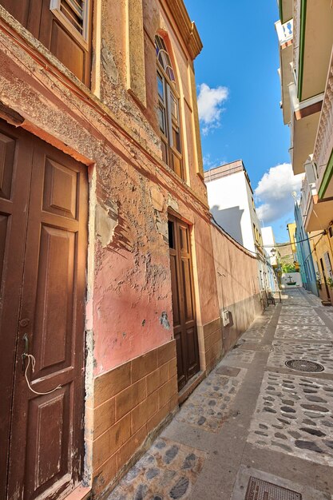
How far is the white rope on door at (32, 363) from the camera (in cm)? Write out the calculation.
Opposite edges: (23, 353), (58, 390)
Actual span ≈ 36.9 cm
Span in pixels = √((58 − 23)² + (390 − 353)²) = 51 px
Focal length ≈ 220 px
Depth = focal length × actual span / span in pixels = 220 × 36.9 / 51 = 159.2 cm
